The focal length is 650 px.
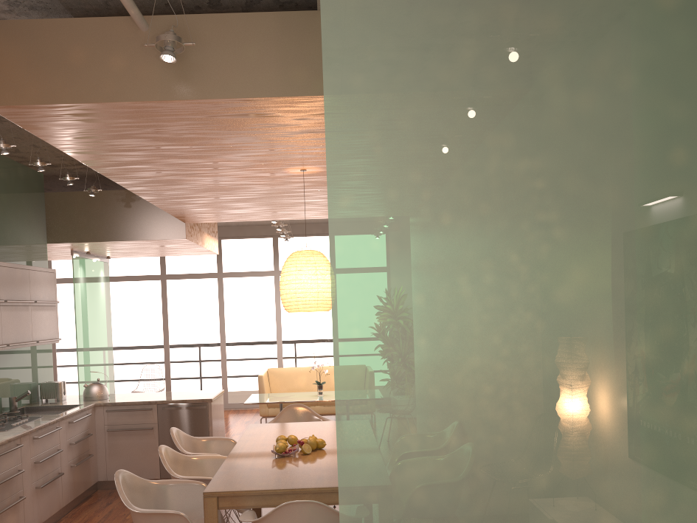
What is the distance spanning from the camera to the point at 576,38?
2145mm

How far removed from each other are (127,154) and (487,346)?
293 cm

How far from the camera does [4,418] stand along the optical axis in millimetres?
5603

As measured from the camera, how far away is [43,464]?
5.27 metres

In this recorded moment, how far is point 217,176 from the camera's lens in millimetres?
4928

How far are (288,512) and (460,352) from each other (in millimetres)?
1530

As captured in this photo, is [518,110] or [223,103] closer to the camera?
[518,110]

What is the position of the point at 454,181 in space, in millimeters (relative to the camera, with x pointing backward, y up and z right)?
(-2104, 250, 336)

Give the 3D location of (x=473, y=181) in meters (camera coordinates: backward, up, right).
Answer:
(-2.10, 0.25, 0.40)

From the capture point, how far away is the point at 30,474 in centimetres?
503

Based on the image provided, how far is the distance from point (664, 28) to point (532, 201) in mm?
685

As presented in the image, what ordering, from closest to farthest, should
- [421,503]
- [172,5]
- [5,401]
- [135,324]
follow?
[421,503] → [172,5] → [5,401] → [135,324]

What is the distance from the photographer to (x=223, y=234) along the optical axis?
11.8 meters

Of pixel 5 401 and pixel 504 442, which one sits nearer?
pixel 504 442

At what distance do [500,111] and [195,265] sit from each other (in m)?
10.2

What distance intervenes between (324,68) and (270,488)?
2.29 m

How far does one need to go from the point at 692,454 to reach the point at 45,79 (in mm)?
3128

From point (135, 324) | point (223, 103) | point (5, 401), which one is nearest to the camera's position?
point (223, 103)

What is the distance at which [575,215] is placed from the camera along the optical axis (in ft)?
6.91

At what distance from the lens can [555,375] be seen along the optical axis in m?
2.07

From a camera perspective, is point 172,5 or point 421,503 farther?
point 172,5

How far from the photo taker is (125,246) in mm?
7945

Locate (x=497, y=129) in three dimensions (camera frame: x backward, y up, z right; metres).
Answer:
(-2.12, 0.41, 0.47)
